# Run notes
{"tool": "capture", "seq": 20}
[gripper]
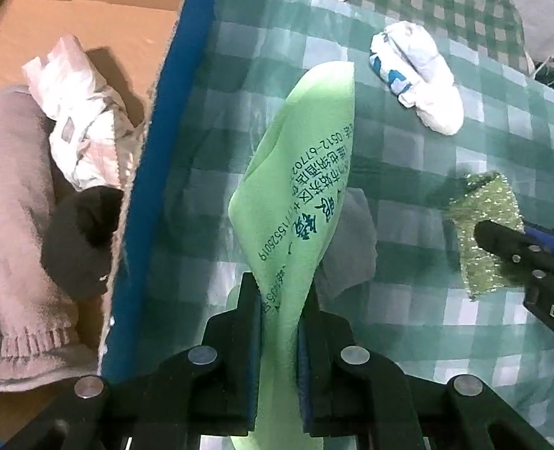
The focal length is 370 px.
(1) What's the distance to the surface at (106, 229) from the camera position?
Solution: 17.7 centimeters
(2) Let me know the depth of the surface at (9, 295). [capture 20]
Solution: 17.0 centimeters
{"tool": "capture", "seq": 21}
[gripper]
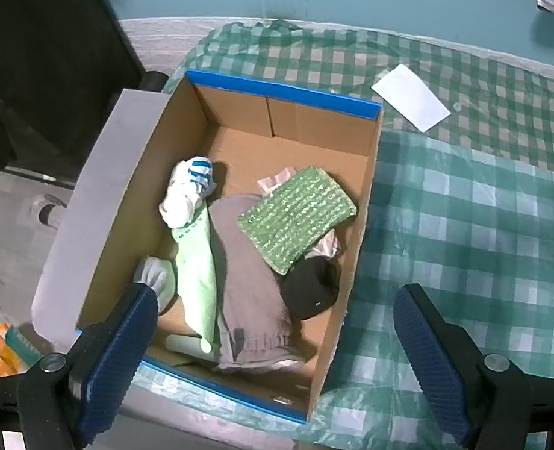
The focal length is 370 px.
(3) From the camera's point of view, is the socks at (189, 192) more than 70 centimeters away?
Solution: no
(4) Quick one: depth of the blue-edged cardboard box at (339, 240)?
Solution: 40.1 centimeters
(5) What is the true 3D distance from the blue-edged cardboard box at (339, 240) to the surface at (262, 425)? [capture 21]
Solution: 22.2 centimeters
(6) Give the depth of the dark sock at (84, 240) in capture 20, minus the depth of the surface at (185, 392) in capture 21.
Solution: -20.6 centimeters
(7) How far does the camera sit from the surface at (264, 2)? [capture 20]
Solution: 25.6 centimeters
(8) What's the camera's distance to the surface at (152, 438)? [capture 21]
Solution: 85.2 centimeters
